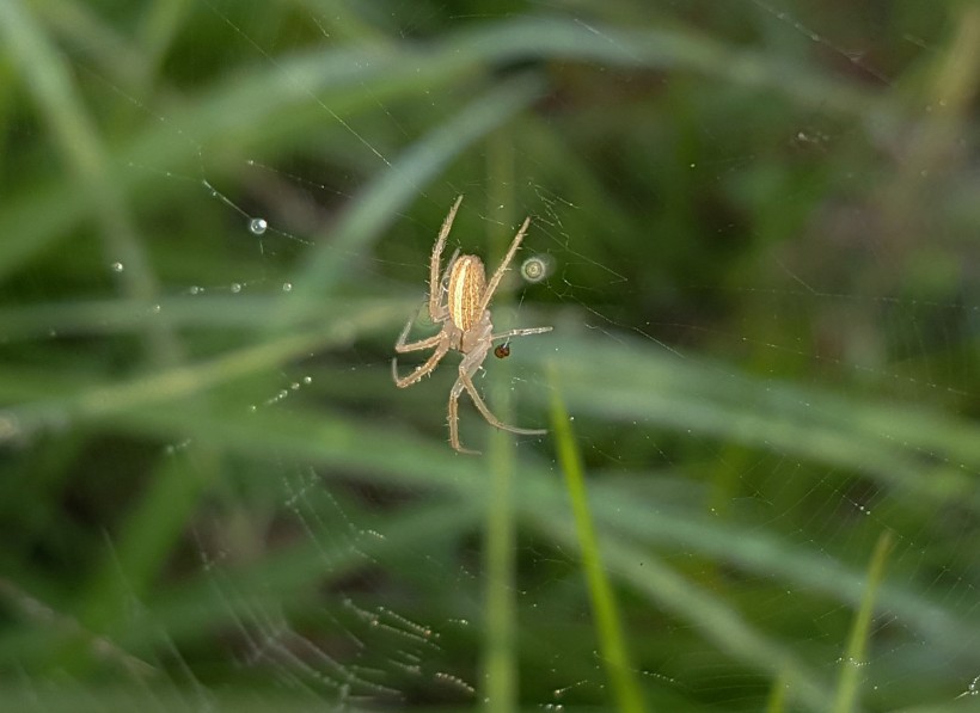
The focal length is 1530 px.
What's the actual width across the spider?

The spider: about 0.011 metres.

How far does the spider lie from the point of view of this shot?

Estimated at 0.119 metres.

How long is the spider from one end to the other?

It measures roughly 0.020 metres.

